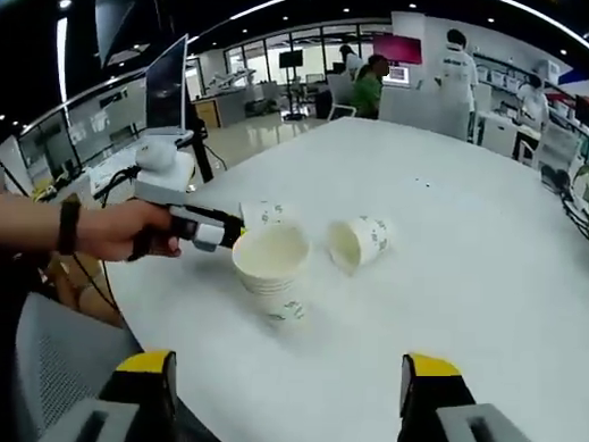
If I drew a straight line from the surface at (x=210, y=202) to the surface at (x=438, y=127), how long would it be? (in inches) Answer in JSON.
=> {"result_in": 38.5}
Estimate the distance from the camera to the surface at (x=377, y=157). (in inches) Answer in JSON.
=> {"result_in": 25.8}
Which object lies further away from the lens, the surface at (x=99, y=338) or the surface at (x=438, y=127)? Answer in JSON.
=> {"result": "surface at (x=438, y=127)"}
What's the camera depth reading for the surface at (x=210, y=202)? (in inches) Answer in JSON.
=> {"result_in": 20.5}
